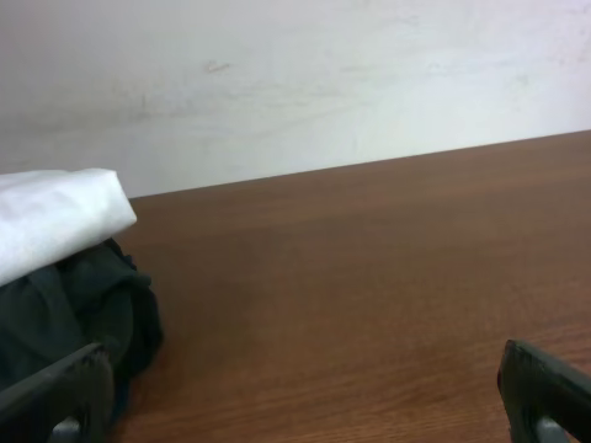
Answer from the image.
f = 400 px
Compare the depth of the spot at pixel (554, 145) and the spot at pixel (452, 227); which is closer to the camera? Answer in a sentence.
Weighing the spot at pixel (554, 145) against the spot at pixel (452, 227) for camera distance, the nearer is the spot at pixel (452, 227).

Between the spot at pixel (590, 309) and the spot at pixel (440, 263), how much farther out is the latter? Answer in a sentence.
With the spot at pixel (590, 309) set to zero depth, the spot at pixel (440, 263) sits at 7.6 centimeters.

What distance is the spot at pixel (205, 278) from the camera at? Answer in a sentence.
The camera is separated from the spot at pixel (205, 278) by 42.1 centimeters.

Looking at this photo, is the spot at pixel (35, 293) farther from the camera than the spot at pixel (221, 403)? Return a boolean.
false

If you stretched a string from the spot at pixel (221, 403) straight to the spot at pixel (590, 309), how long would it be? Answer in a sentence.
Measured in 3D, the distance from the spot at pixel (221, 403) to the spot at pixel (590, 309) is 30.1 centimeters.

